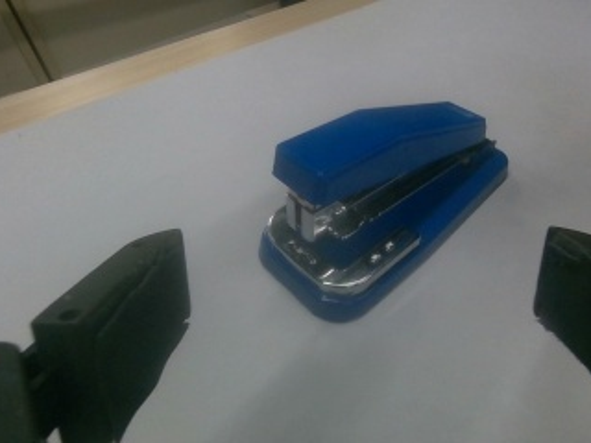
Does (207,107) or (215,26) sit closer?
(207,107)

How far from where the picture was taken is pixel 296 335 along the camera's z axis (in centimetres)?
15.0

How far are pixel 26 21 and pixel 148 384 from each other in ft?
4.69

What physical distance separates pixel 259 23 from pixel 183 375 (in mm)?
385

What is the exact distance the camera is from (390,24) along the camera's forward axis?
35.4 cm

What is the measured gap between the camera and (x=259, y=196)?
0.674ft

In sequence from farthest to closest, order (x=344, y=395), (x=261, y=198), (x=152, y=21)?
1. (x=152, y=21)
2. (x=261, y=198)
3. (x=344, y=395)

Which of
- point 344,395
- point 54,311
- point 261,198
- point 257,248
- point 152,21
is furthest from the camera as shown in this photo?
point 152,21

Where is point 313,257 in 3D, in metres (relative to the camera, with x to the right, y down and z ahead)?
(0.007, 0.014, 0.153)

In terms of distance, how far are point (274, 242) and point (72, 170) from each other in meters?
0.14

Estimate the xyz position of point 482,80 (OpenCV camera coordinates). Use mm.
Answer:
(135, -102, 278)

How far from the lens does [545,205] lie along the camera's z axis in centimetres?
18.9

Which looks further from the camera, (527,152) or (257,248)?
(527,152)

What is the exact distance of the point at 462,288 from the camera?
6.29 inches

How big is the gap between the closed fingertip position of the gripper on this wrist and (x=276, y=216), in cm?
6.4

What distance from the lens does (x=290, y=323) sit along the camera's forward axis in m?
0.15

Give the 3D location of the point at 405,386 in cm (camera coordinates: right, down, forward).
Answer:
(3.8, 5.7, 13.4)

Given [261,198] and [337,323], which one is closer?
[337,323]

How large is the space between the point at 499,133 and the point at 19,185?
0.27 meters

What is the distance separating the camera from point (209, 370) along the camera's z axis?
0.470 ft

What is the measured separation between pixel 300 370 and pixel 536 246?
4.66 inches

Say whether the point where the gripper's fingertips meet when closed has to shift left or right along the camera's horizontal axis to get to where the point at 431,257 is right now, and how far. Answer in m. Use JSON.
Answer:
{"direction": "right", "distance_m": 0.042}

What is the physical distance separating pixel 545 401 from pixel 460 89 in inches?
8.31

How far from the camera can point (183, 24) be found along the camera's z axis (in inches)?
57.56

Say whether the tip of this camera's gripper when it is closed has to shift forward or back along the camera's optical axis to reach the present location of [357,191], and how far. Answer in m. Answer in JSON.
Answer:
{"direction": "forward", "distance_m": 0.025}

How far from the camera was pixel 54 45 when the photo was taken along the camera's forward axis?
4.039ft

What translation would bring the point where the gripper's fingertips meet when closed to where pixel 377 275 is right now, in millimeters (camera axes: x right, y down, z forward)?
(14, 14, 41)
